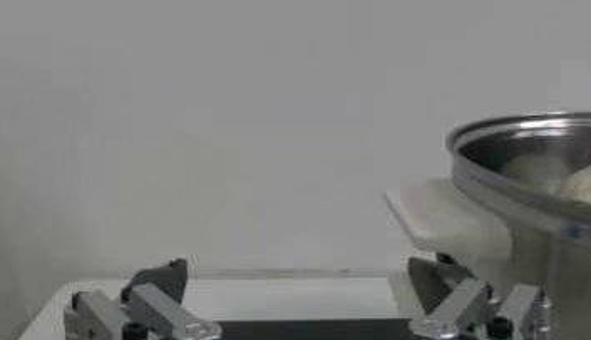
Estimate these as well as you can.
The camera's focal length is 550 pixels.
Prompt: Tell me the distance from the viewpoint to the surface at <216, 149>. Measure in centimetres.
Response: It's about 61.7 cm away.

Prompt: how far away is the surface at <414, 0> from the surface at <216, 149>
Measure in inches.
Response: About 10.5 in.

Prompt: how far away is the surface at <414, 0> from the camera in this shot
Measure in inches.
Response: Approximately 22.6 in.

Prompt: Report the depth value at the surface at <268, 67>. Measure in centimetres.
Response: Somewhere near 59.2 cm.

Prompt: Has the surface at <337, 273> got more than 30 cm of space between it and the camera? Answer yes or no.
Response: yes

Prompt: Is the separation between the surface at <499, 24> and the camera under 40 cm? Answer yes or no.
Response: no

